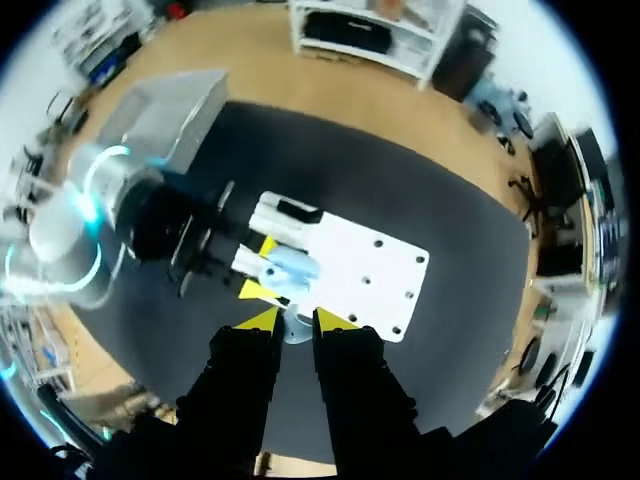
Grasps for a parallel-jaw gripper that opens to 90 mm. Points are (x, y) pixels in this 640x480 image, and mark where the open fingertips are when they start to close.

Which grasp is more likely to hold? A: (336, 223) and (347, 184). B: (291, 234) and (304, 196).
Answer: B

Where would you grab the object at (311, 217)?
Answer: [[294, 227], [303, 203]]

